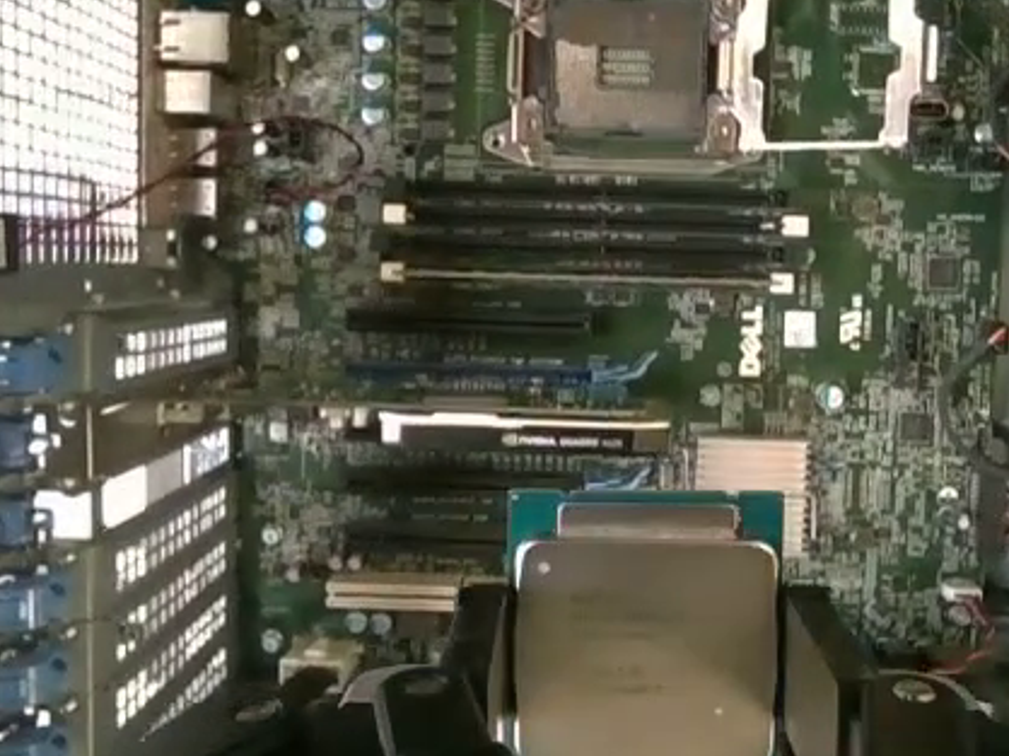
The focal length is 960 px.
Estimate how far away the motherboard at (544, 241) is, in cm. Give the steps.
True span ~ 29.1 cm
Endpoints: (222, 238), (997, 247)
Span in pixels = sqrt((997 - 222)**2 + (247 - 238)**2) = 775 px
Distance from the camera = focal length * true span / span in pixels = 960 * 29.1 / 775 = 36.0 cm
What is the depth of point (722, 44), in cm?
34.5
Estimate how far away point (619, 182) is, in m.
0.355
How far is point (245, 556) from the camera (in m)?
0.365
